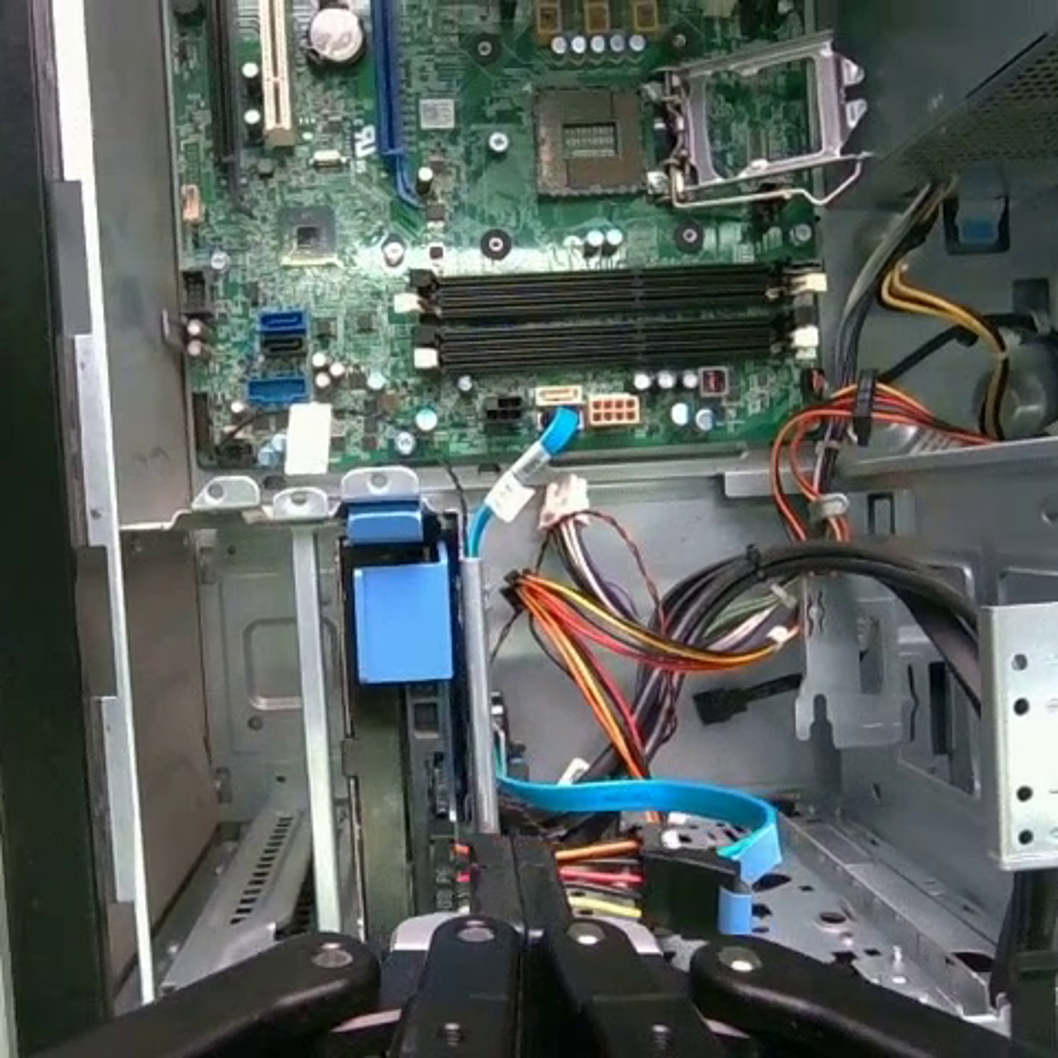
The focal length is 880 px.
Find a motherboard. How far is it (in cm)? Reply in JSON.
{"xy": [444, 241], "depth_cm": 33.0}
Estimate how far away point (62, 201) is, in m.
0.178
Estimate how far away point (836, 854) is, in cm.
31.3
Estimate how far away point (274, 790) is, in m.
0.346
